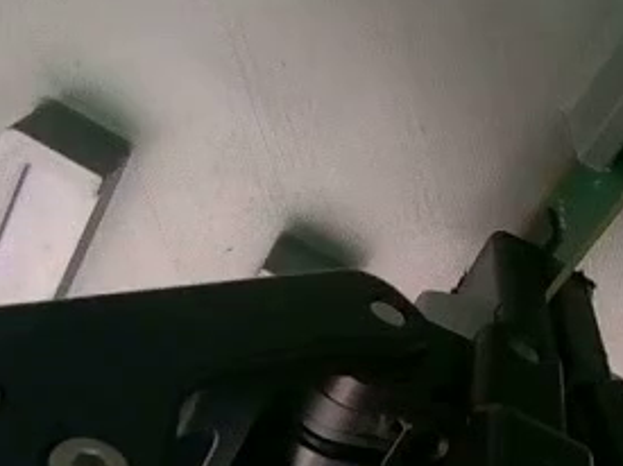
### Judge whether point column 87, row 415 lies more than 10cm away from the camera.
No.

### Next: point column 476, row 397 or point column 257, row 168, which is closer to the camera?
Point column 476, row 397.

### How far does the camera sit from point column 524, row 446?
~8.9cm.

### What depth would a depth sensor at the camera report for point column 227, row 96?
~16.2cm.

### Give me the range from the camera to point column 157, row 354.
~9.0cm.

### What's the camera's distance to point column 116, row 308?
~9.5cm.

### What distance is there between point column 87, row 415 and point column 524, row 446?
~4.2cm.

